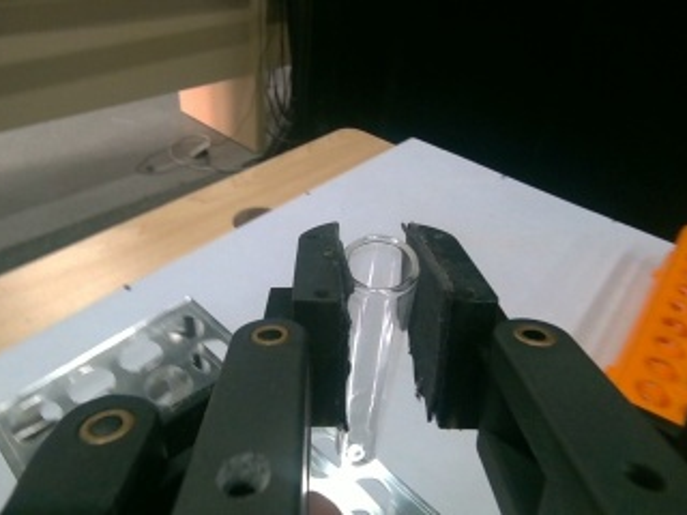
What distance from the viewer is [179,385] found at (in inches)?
7.89

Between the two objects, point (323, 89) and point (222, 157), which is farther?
point (222, 157)

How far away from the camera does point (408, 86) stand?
1.299m

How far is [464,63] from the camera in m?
1.155

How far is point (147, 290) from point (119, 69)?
1308mm

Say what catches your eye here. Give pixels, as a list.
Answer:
- clear glass tube (370, 344)

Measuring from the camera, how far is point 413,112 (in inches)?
52.01

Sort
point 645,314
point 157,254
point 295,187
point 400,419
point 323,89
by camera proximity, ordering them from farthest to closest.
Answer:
point 323,89 → point 295,187 → point 157,254 → point 645,314 → point 400,419

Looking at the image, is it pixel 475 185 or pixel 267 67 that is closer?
pixel 475 185

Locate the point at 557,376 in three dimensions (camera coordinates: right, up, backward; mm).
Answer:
(29, -16, -65)

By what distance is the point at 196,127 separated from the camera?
208.5 cm

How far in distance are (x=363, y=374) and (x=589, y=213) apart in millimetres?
472

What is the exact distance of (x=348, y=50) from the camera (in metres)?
1.372

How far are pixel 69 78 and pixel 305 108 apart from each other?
0.682 m

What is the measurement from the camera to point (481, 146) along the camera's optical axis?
1.204 m

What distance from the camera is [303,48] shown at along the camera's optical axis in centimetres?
132.7

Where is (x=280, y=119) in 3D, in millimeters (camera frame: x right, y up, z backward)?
(-253, 550, -1835)

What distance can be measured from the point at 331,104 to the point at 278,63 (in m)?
0.448
